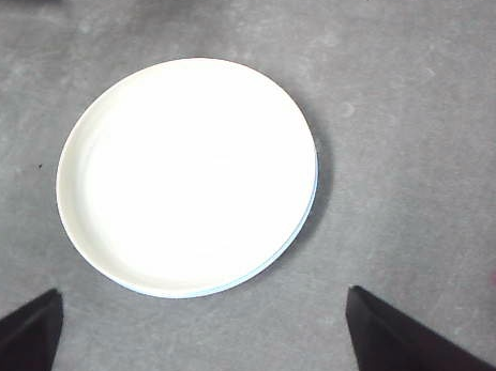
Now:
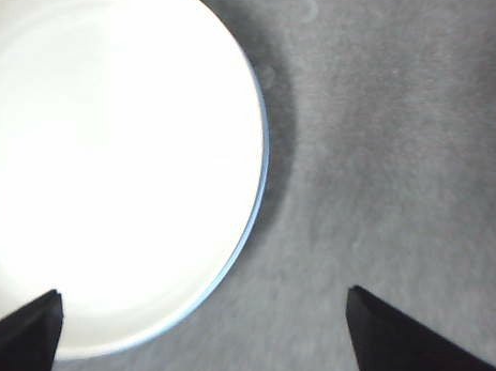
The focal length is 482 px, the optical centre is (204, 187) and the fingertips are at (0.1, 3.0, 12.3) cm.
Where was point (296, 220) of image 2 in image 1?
[327, 237]
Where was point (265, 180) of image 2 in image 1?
[311, 206]
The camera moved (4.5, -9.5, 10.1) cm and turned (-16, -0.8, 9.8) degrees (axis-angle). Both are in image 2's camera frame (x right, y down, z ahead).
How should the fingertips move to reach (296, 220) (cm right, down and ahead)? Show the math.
Match in image 1: (327, 237)
Lens distortion: small
Without the rotation = (327, 237) rotated by (16, 0.8, -9.8) degrees = (331, 79)
Disparity in y = 79 - 220 = -141 px
Pixels from centre = 79 - 187 = -108 px
Depth = (focal length · move down - pixels from centre · move ahead) / disparity = (482 · (-9.5) - (-108) · 10.1) / (-141) = (-4579 - (-1090.8)) / (-141) = -3488.2 / (-141) = 24.7 cm
Right of the camera = (x - centre x) · depth / focal length = (296 - 204) · 24.7 / 482 = 4.7 cm
Down from the camera = (y - centre y) · depth / focal length = (220 - 187) · 24.7 / 482 = 1.7 cm
From the fingertips = (right, down, depth) - fingertips = (4.7, 1.7, 24.7) - (0.1, 3.0, 12.3) = (4.6, -1.3, 12.4) cm
Between the fingers? no
